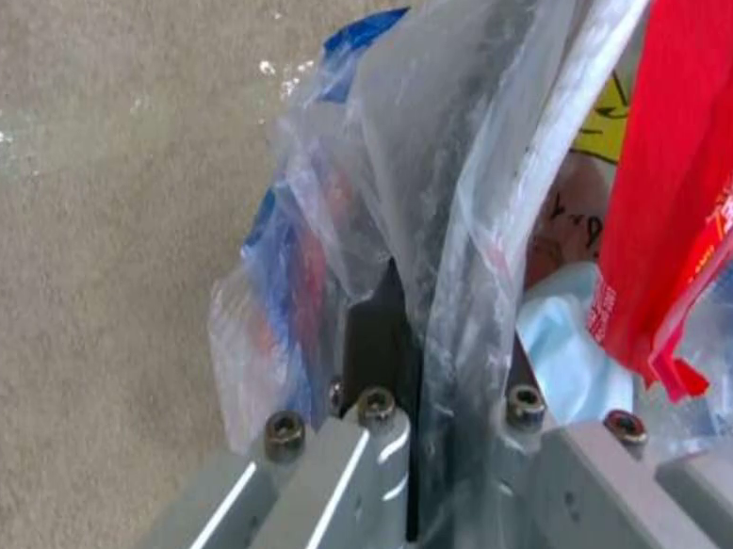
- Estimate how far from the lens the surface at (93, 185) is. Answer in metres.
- 0.390 m or so.
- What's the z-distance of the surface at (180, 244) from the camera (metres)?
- 0.407 m or so.
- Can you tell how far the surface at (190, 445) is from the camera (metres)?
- The surface at (190, 445) sits about 0.402 m away.
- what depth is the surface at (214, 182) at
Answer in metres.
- Maybe 0.418 m.
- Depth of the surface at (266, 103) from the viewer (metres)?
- It's 0.433 m away.
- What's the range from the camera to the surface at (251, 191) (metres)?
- Approximately 0.427 m.
